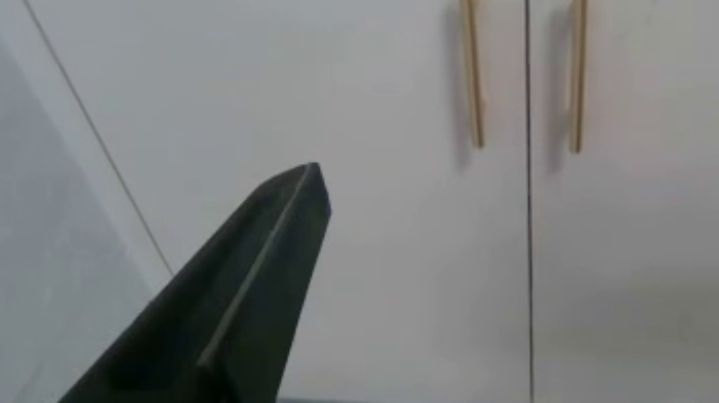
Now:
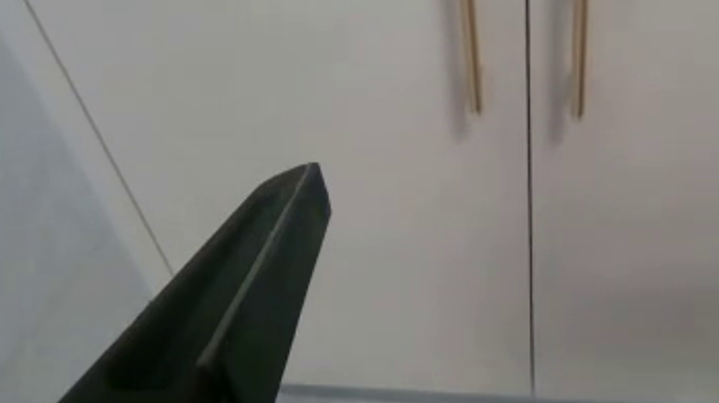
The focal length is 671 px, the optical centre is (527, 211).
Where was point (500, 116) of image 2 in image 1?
[500, 146]
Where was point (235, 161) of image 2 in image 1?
[244, 188]
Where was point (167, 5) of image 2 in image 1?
[181, 42]
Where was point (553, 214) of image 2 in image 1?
[552, 239]
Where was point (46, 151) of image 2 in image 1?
[61, 178]
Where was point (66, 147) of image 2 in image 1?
[80, 173]
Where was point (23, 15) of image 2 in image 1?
[41, 50]
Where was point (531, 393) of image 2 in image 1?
out of view
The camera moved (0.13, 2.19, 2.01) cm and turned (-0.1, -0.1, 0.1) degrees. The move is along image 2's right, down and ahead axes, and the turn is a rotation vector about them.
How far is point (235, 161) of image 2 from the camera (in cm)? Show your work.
Match in image 1: (244, 188)
Lens distortion: small
With the camera's turn undone = (244, 188) rotated by (0.1, 0.1, -0.1) degrees = (245, 187)
Shift in y = 187 - 161 = 26 px
Pixels from centre = 187 - 211 = -24 px
Depth = (focal length * move down - pixels from centre * move ahead) / shift = (671 * 2.19 - (-24) * 2.01) / 26 = (1469.49 - (-48.24)) / 26 = 1517.73 / 26 = 58.4 cm
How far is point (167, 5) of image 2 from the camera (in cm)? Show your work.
Match in image 1: (181, 42)
Lens distortion: small
With the camera's turn undone = (181, 42) rotated by (0.1, 0.1, -0.1) degrees = (182, 42)
Shift in y = 42 - 5 = 37 px
Pixels from centre = 42 - 211 = -169 px
Depth = (focal length * move down - pixels from centre * move ahead) / shift = (671 * 2.19 - (-169) * 2.01) / 37 = (1469.49 - (-339.69)) / 37 = 1809.18 / 37 = 48.9 cm
